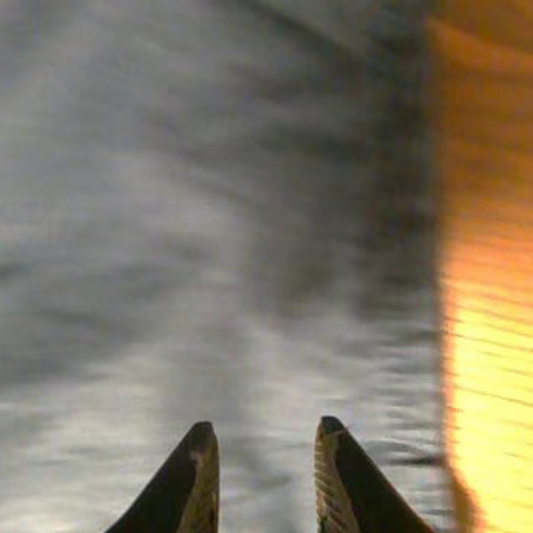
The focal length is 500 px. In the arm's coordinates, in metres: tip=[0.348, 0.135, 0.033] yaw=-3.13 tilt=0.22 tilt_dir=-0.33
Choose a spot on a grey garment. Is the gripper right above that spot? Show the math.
Grey garment: pixel (104, 201)
Going straight down, the gripper lands at: (297, 347)
Gap right in the picture ≈ -0.052 m
Gap up in the picture ≈ 0.038 m
Picture right, in the arm's axes = (cos(yaw), sin(yaw)) = (cos(-3.13), sin(-3.13)) = (-1.000, -0.012)
Picture up, in the arm's axes = (-sin(yaw), cos(yaw)) = (0.012, -1.000)
Move = gap right × picture right + gap up × picture up = -0.052 × (-1.000, -0.012) + 0.038 × (0.012, -1.000) = (0.052, -0.037) m
Goal = tip + move = (0.348, 0.135) + (0.052, -0.037) = (0.400, 0.098) m
Distance to move = √(0.052² + (-0.037)²) = 0.064 m
Lined up (within 0.02 m)? 0.064 ≥ 0.02, so no
